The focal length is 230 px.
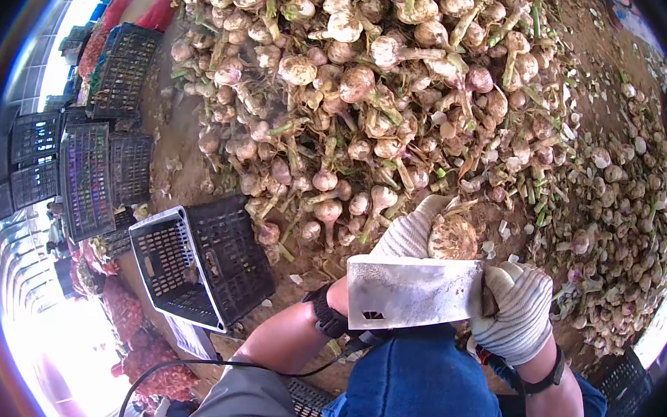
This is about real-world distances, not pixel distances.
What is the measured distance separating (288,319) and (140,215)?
1.002 meters

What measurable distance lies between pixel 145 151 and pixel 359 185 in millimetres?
896

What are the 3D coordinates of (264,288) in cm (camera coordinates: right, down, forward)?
(-19.0, 21.7, 58.7)

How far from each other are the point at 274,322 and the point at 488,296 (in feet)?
0.801

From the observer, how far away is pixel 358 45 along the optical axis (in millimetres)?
287

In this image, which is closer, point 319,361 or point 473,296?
point 473,296

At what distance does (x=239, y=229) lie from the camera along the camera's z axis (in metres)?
0.560

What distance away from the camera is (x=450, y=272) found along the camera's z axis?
0.170 metres

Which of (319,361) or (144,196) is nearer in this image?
(319,361)

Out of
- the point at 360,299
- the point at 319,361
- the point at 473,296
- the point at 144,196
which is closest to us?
the point at 360,299

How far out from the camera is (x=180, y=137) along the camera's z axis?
0.702 m

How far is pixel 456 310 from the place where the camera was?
6.28 inches

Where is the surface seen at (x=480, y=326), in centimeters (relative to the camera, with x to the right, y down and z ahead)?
(13.9, 11.3, 16.9)

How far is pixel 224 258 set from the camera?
1.590 ft

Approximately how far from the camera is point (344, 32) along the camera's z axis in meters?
0.252

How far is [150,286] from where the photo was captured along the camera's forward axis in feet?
1.811

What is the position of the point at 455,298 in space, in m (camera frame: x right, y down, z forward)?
(0.101, 0.075, 0.163)

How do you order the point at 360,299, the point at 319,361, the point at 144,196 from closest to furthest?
the point at 360,299 < the point at 319,361 < the point at 144,196

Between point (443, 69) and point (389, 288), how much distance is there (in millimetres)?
318

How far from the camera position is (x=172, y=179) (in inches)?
28.34

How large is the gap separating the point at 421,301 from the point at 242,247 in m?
0.500

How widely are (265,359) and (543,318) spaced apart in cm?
32.0

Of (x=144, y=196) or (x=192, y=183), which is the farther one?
(x=144, y=196)
